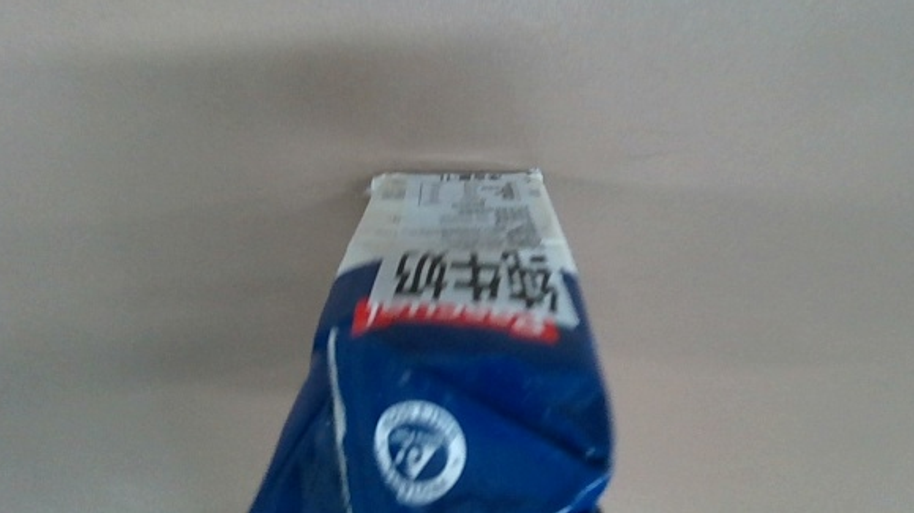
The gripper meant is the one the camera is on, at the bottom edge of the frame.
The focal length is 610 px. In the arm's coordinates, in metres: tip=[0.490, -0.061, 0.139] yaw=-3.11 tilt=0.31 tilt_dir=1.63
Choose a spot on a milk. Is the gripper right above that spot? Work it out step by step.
Milk: at (450, 382)
Spot straight below the gripper: (440, 293)
Offset right in the picture ≈ 0.008 m
Offset up in the picture ≈ 0.057 m (measured parallel to the ground, though from here the point appears below the landing spot)
Picture right, in the arm's axes = (cos(yaw), sin(yaw)) = (cos(-3.11), sin(-3.11)) = (-1.000, -0.032)
Picture up, in the arm's axes = (-sin(yaw), cos(yaw)) = (0.032, -1.000)
Move = offset right × picture right + offset up × picture up = 0.008 × (-1.000, -0.032) + 0.057 × (0.032, -1.000) = (-0.006, -0.057) m
Goal = tip + move = (0.490, -0.061) + (-0.006, -0.057) = (0.484, -0.118) m
Length of the move = √((-0.006)² + (-0.057)²) = 0.057 m
Lined up (within 0.02 m)? 0.057 ≥ 0.02, so no
